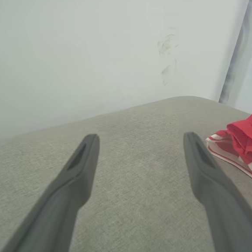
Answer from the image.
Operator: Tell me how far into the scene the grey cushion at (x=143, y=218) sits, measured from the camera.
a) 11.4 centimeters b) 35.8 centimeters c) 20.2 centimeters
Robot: c)
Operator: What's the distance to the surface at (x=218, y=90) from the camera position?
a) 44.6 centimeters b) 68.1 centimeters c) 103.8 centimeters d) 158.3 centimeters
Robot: c)
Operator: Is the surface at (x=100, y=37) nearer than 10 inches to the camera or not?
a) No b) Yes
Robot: a)
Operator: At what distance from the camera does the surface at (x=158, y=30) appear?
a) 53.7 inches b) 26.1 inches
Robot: b)
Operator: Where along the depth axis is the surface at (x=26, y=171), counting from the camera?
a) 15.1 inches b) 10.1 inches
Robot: b)
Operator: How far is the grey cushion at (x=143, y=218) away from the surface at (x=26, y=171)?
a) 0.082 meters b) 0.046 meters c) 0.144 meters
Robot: c)
